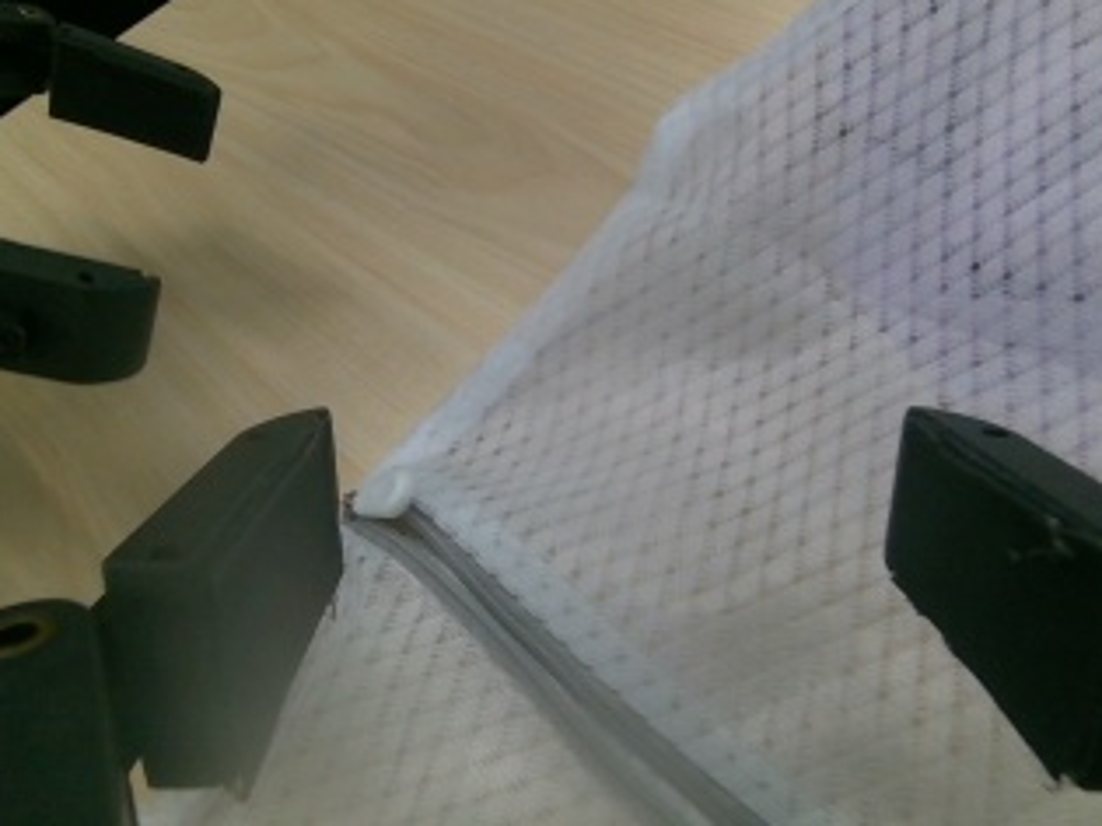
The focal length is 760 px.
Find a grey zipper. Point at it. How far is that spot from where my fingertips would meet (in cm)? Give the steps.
Where the fingertips would meet: at (605, 449), depth ≈ 11.2 cm
Grey zipper: at (540, 645), depth ≈ 16.1 cm
Ahead = object depth - fingertip depth = 16.1 - 11.2 = 4.9 cm
Right of the fingertips ≈ -1.0 cm
Down from the fingertips ≈ 4.4 cm
Total distance = sqrt(ahead^2 + right^2 + down^2) = sqrt(4.9^2 + (-1.0)^2 + 4.4^2) = 6.7 cm
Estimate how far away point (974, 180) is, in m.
0.17
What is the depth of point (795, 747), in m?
0.14
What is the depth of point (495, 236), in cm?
22.8
